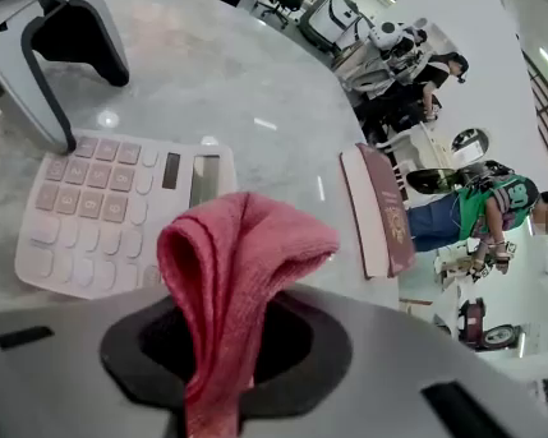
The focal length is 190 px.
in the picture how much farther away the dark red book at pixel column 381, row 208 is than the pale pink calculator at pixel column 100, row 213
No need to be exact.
Approximately 198 mm.
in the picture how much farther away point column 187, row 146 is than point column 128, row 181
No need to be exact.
Approximately 27 mm.
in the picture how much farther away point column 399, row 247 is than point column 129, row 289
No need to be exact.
Approximately 212 mm.
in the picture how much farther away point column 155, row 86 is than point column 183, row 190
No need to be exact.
Approximately 23 mm.
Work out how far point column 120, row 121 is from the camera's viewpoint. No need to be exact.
Approximately 120 mm.
